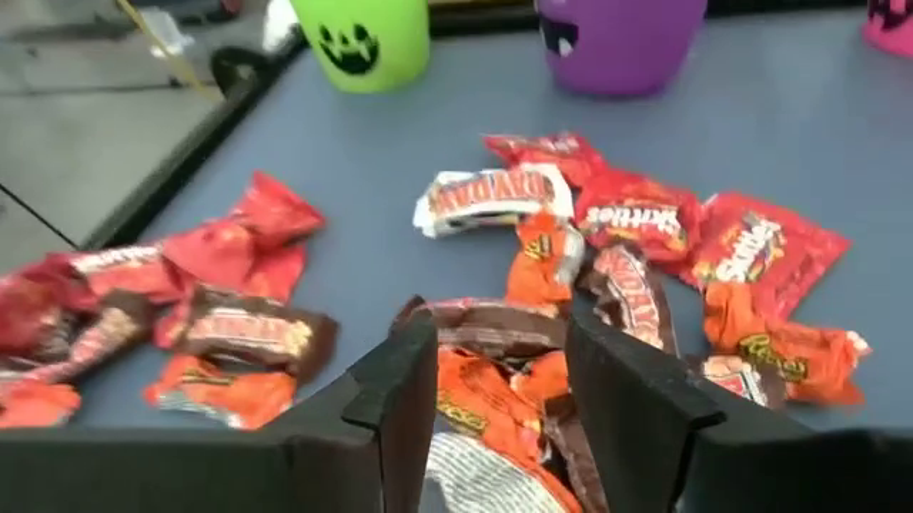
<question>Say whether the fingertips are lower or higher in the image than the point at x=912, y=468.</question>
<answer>Higher.</answer>
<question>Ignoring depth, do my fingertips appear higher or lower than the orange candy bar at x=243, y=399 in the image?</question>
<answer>Higher.</answer>
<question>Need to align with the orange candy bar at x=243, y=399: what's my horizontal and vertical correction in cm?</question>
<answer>Left by 11.5 cm, down by 8.4 cm.</answer>
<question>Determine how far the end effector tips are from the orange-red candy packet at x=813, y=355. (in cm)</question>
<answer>16.5 cm.</answer>
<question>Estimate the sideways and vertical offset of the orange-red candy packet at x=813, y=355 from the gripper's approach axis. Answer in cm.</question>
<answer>Right by 14.0 cm, down by 4.8 cm.</answer>
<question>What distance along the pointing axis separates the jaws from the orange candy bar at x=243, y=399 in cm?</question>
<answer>9.0 cm.</answer>
